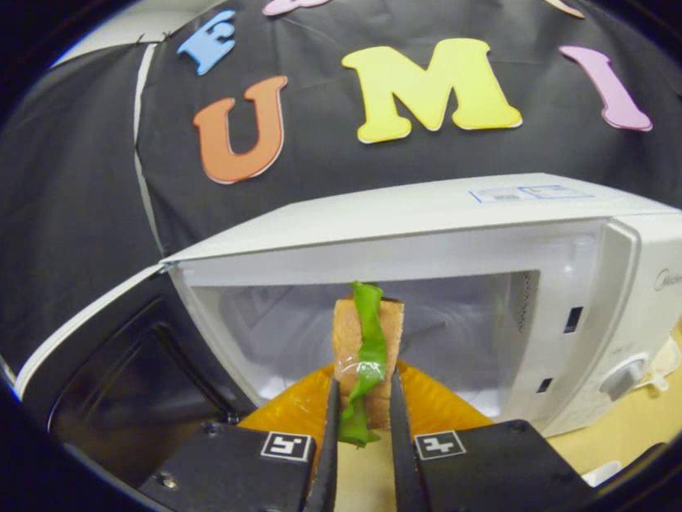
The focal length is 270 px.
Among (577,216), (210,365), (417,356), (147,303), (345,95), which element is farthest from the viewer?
(345,95)

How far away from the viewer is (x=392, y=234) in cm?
13.3

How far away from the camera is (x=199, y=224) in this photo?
0.656m

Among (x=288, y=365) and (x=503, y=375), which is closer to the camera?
(x=503, y=375)

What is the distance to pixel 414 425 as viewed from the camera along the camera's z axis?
76 mm

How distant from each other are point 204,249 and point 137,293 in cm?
8.1

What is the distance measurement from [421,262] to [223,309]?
212mm

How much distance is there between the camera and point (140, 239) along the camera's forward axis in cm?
66.5

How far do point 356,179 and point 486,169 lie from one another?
255 millimetres

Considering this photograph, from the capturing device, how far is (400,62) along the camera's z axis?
0.381 metres

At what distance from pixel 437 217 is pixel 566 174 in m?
0.444

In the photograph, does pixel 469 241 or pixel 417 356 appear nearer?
pixel 469 241

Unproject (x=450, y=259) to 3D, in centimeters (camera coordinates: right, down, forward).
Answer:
(5.6, 0.2, 12.6)

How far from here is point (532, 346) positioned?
0.132 m

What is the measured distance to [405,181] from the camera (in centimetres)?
47.2

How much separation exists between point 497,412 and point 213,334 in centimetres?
29.4

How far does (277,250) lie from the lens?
0.524 ft

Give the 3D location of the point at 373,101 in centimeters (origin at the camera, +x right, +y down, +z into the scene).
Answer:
(6.0, -34.6, 43.2)

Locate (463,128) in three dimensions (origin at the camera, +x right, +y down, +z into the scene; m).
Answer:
(0.224, -0.271, 0.396)

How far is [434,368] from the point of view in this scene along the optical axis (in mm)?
266

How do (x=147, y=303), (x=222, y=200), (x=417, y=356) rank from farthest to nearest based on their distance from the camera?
(x=222, y=200) > (x=417, y=356) > (x=147, y=303)

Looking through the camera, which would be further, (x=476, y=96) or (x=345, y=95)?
(x=345, y=95)

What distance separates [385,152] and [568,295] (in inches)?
17.35
